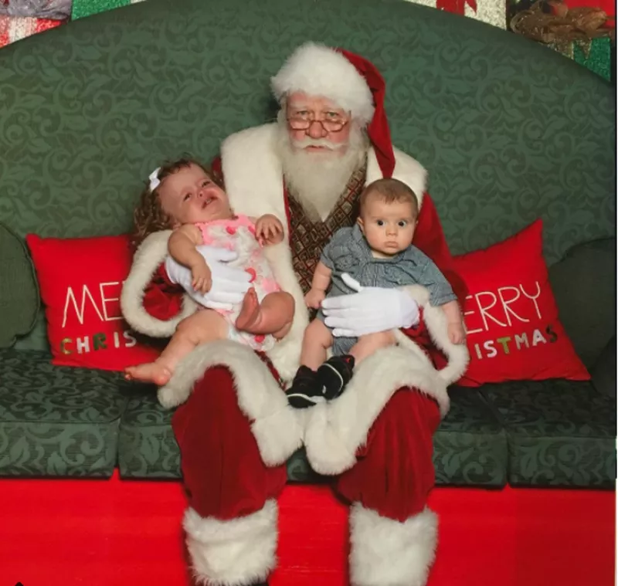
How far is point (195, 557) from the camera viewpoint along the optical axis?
1980mm

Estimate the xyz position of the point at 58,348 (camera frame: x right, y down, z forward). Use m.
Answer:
(-0.69, 0.15, 2.50)

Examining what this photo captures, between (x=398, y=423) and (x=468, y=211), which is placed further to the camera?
(x=468, y=211)

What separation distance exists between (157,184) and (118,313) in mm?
396

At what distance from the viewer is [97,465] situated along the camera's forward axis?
2074 millimetres

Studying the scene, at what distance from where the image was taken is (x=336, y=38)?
280 centimetres

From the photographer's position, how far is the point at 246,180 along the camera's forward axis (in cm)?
246

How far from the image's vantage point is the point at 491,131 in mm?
2805

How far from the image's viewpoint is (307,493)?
2.11 m

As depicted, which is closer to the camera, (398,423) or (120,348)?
(398,423)

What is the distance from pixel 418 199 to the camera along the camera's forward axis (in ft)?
8.06

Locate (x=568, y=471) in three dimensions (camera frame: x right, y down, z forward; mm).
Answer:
(601, 414, 2119)

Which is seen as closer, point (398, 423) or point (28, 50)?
point (398, 423)

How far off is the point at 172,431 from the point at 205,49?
50.2 inches

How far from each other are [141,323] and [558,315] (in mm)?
1167

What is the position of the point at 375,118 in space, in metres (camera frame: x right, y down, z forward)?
(0.18, -0.47, 2.48)

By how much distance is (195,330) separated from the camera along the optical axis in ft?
7.20

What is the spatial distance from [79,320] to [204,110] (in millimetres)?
752

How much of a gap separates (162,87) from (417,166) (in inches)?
32.5

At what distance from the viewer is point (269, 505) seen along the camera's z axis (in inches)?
78.1

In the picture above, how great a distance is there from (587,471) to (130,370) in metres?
1.08
